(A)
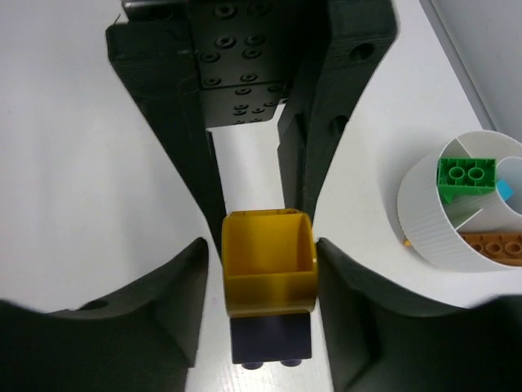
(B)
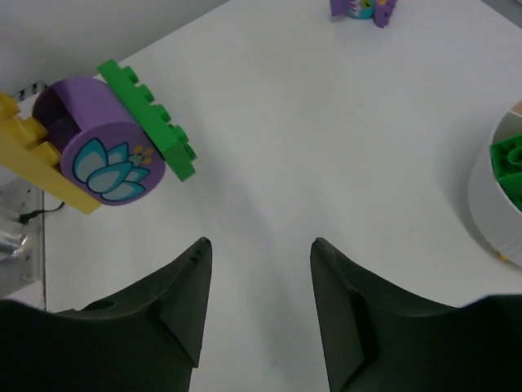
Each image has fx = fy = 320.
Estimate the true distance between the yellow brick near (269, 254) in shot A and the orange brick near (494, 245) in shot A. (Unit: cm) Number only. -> 31.0
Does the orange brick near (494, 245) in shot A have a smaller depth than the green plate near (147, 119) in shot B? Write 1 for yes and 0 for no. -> 0
